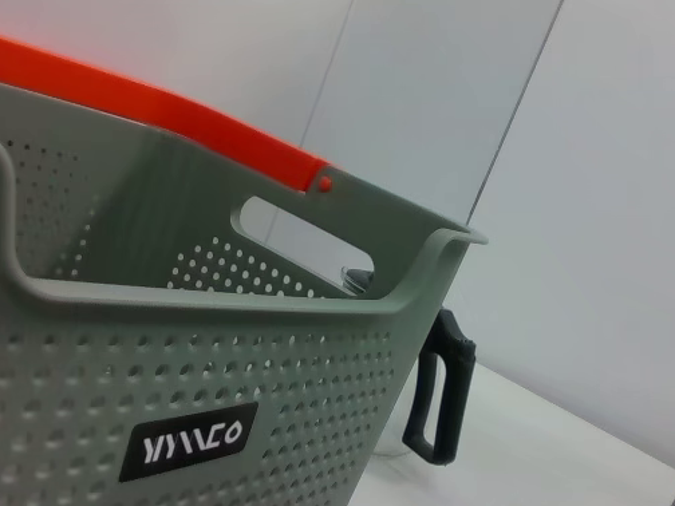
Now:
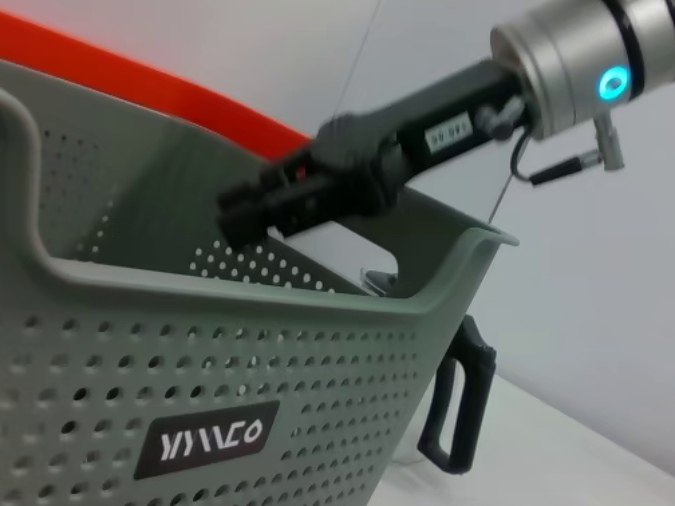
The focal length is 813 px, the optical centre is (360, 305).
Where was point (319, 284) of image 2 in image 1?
[298, 285]
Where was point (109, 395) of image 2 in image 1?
[91, 404]
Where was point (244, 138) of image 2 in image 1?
[221, 145]
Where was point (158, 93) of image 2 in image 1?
[135, 103]
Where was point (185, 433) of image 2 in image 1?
[167, 436]
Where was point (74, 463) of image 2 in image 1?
[60, 469]
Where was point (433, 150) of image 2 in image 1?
moved
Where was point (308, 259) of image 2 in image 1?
[287, 260]
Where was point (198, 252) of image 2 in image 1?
[180, 257]
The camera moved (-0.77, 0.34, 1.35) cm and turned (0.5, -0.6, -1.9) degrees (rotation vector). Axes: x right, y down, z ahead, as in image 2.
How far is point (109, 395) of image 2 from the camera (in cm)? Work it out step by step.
In image 1: (91, 404)
Lens distortion: small
Without the rotation = (91, 404) rotated by (-0.5, 0.6, 1.9) degrees = (97, 402)
Parallax in x = 97 - 109 = -12 px
Pixels from centre = 97 - 360 = -263 px
Depth = (focal length * move right - pixels from centre * move ahead) / parallax = (813 * (-0.77) - (-263) * 1.35) / (-12) = (-626.01 - (-355.05)) / (-12) = -270.96 / (-12) = 22.6 cm
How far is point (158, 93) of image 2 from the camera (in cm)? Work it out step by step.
In image 1: (135, 103)
Lens distortion: small
Without the rotation = (135, 103) rotated by (-0.5, 0.6, 1.9) degrees = (151, 104)
Parallax in y = 104 - 93 = 11 px
Pixels from centre = 104 - 305 = -201 px
Depth = (focal length * move down - pixels from centre * move ahead) / parallax = (813 * 0.34 - (-201) * 1.35) / 11 = (276.42 - (-271.35)) / 11 = 547.77 / 11 = 49.8 cm
